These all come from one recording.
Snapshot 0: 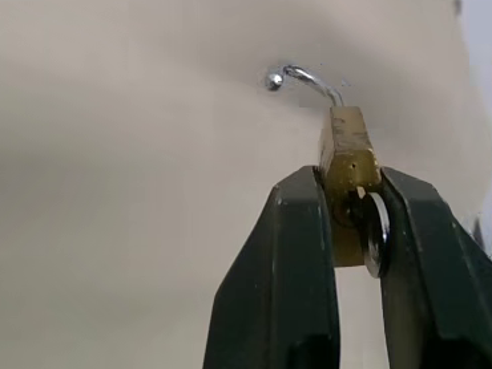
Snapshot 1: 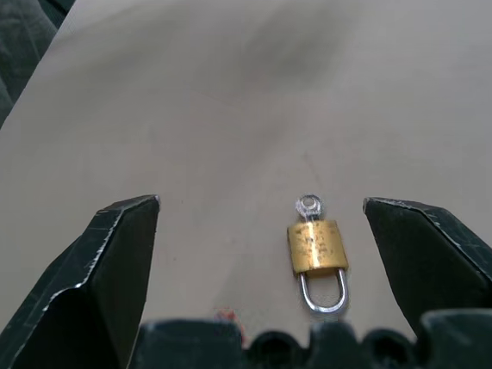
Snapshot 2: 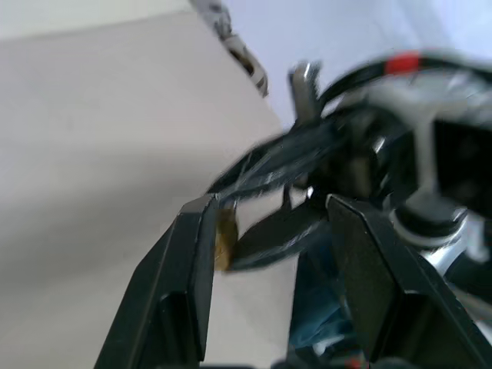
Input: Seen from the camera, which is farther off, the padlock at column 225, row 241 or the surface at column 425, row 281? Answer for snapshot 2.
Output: The padlock at column 225, row 241.
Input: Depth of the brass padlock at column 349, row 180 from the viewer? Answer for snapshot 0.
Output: Close to 9.1 centimeters.
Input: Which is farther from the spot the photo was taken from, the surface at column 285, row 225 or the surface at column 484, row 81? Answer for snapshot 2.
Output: The farther one is the surface at column 484, row 81.
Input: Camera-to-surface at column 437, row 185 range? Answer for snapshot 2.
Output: Looks like 13.5 centimeters.
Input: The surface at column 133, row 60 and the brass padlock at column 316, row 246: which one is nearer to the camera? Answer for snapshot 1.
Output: Should be the brass padlock at column 316, row 246.
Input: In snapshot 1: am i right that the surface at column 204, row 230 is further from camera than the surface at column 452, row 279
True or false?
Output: True
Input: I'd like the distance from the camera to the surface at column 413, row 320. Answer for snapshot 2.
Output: I'd say 6.3 centimeters.
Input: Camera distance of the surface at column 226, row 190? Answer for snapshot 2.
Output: Maybe 11.3 centimeters.
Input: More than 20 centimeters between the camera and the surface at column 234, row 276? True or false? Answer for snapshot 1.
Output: False
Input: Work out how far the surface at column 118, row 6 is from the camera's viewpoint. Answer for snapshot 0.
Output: Approximately 19.9 centimeters.
